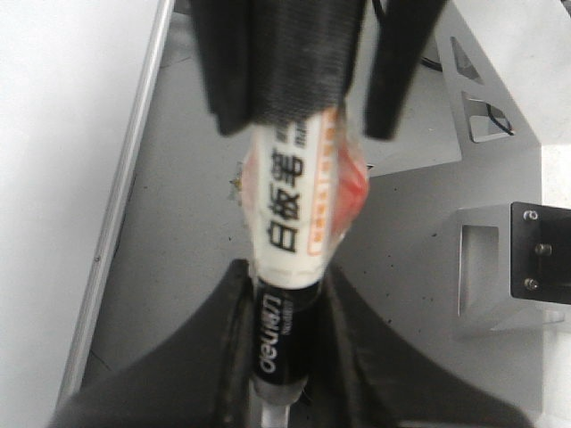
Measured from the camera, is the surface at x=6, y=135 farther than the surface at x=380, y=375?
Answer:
yes
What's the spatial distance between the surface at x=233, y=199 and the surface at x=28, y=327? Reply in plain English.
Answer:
Straight-line distance, the surface at x=233, y=199 to the surface at x=28, y=327: 30.8 in.
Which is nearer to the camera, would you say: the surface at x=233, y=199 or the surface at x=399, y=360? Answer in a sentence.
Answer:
Depth-wise, of the surface at x=233, y=199 and the surface at x=399, y=360, the nearer is the surface at x=399, y=360.
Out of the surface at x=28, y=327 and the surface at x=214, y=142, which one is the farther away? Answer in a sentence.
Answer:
In terms of distance to the camera, between the surface at x=28, y=327 and the surface at x=214, y=142 the larger belongs to the surface at x=214, y=142.
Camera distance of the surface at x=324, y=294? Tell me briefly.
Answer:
The surface at x=324, y=294 sits 4.0 in from the camera.
